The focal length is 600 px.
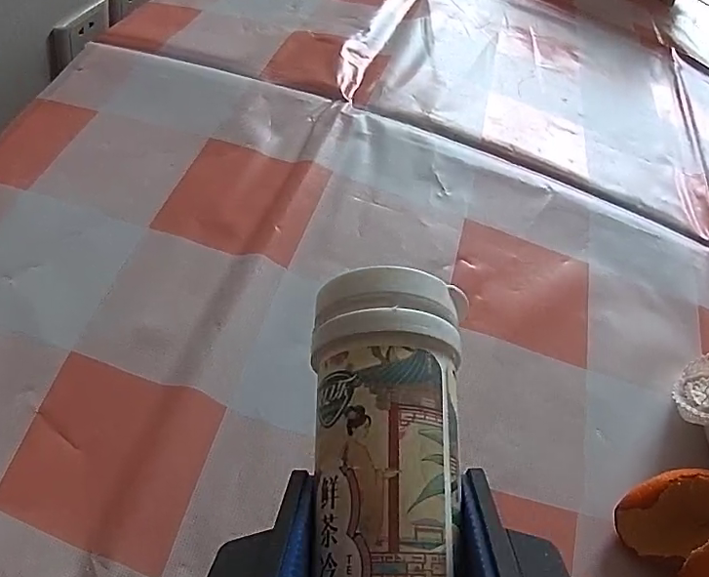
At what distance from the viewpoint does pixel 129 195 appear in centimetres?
21.9

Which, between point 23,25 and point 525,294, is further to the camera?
point 23,25

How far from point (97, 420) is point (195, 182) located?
10.5 centimetres

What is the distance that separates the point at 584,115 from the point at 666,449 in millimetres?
204

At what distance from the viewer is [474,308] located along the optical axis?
0.214 meters

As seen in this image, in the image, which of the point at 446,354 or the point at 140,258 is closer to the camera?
the point at 446,354

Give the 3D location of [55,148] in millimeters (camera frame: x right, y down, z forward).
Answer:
(-128, -62, 230)

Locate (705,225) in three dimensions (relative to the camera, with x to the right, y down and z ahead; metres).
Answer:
(0.185, -0.038, 0.280)

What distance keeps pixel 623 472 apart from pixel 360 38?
0.262m

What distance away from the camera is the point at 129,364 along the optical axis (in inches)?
6.94

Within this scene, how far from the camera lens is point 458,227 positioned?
0.239 m

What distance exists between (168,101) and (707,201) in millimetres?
287

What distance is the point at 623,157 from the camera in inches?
11.83

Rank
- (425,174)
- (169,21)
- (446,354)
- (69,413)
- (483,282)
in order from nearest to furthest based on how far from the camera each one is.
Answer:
(446,354), (69,413), (483,282), (425,174), (169,21)

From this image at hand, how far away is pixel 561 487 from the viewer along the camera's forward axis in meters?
0.175

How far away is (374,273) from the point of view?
0.397 ft

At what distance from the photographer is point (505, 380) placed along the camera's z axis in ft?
0.647

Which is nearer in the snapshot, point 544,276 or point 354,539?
point 354,539

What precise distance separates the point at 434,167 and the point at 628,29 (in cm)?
30.3

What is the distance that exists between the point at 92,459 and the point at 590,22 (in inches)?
17.68

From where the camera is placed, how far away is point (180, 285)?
198 millimetres

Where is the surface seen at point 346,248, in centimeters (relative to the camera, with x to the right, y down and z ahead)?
(-0.3, -1.5, 22.1)

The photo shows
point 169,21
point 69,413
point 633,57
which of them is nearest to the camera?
point 69,413
